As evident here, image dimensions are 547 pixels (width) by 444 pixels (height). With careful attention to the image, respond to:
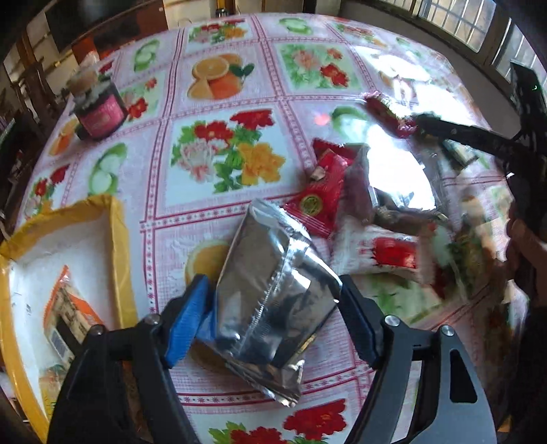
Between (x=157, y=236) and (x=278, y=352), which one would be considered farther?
(x=157, y=236)

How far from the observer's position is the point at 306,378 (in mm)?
98

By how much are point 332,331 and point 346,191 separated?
0.09 metres

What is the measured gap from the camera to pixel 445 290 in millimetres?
117

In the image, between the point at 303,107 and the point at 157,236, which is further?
the point at 303,107

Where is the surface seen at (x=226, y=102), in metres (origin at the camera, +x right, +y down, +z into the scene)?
(-0.046, -0.125, 0.184)

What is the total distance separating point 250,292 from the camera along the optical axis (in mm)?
98

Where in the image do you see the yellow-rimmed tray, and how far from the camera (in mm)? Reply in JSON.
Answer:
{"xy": [116, 246], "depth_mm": 89}

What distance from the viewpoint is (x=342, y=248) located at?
122mm

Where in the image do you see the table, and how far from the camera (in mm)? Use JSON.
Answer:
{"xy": [219, 113], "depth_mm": 177}

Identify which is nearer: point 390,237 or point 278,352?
point 278,352

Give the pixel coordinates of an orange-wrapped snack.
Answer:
[69, 307]

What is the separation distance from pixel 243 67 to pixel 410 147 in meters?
0.21

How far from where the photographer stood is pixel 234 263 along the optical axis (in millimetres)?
107

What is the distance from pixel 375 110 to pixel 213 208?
0.20 m

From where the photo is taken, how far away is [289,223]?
0.395ft

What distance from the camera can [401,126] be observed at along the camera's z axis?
0.555ft

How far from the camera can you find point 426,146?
17.5 cm

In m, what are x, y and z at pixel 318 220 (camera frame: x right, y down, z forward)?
(0.029, -0.003, 0.128)

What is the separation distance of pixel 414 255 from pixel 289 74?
22.2 cm

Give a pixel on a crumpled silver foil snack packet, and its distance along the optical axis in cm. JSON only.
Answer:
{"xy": [270, 290], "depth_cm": 9.8}
